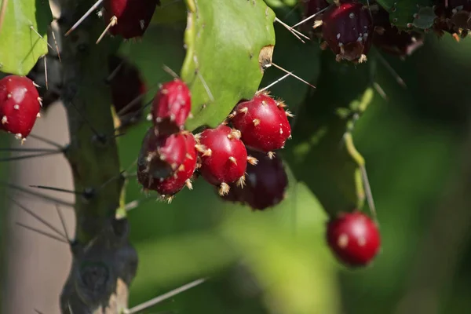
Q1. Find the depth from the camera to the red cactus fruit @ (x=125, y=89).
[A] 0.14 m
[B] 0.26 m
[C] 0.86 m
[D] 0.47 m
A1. C

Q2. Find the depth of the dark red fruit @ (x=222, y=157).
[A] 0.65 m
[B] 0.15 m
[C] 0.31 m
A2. A

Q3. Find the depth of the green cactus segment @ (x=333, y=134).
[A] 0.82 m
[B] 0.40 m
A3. A

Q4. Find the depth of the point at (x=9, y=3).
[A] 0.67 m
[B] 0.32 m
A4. A

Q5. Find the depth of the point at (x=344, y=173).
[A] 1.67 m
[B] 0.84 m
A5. B

